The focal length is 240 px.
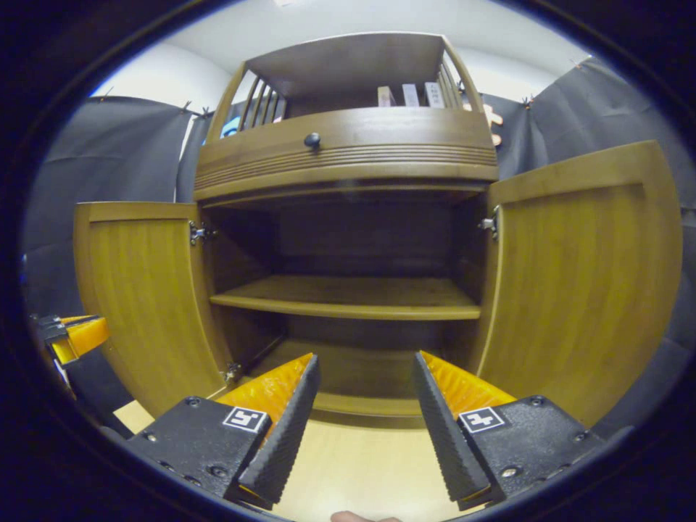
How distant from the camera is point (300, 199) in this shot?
1.387 ft

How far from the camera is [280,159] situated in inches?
13.51

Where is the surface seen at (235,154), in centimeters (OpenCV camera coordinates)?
(-21.0, -22.1, 35.3)

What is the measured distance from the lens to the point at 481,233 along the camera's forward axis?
13.57 inches

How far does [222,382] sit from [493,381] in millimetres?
598

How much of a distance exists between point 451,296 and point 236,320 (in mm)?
523

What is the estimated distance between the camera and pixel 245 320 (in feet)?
1.935

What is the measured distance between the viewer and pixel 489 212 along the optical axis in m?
0.299

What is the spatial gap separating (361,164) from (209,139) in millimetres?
353

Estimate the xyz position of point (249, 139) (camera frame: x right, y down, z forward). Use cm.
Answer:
(-18.8, -25.4, 35.0)

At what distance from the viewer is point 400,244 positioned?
64.7 centimetres

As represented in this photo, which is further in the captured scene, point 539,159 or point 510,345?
point 539,159

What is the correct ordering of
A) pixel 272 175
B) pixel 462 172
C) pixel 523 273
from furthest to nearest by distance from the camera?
pixel 272 175
pixel 462 172
pixel 523 273

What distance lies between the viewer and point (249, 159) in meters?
0.354

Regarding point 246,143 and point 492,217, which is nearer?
point 492,217

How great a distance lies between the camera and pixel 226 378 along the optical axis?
1.545ft

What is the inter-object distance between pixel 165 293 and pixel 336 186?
38.3 cm

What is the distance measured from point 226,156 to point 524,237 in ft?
1.619

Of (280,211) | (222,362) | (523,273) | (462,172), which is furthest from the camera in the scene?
(280,211)

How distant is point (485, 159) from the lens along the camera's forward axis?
10.89 inches

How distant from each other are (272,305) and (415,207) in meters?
0.473

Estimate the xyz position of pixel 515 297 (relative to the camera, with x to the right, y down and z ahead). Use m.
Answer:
(0.212, 0.052, 0.237)

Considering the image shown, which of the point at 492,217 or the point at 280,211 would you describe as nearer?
the point at 492,217
